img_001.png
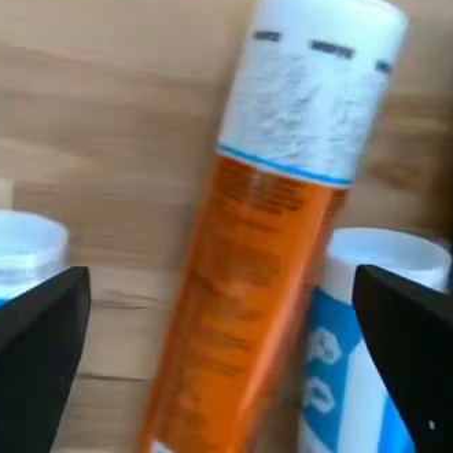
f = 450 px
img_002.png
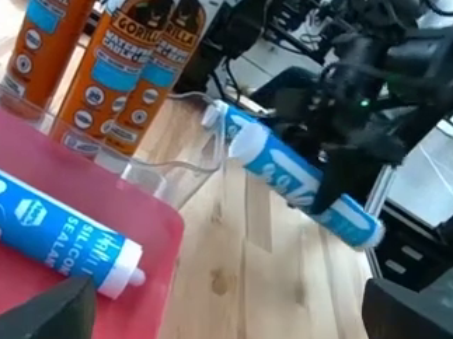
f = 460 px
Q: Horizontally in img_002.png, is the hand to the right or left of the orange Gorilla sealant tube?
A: Right.
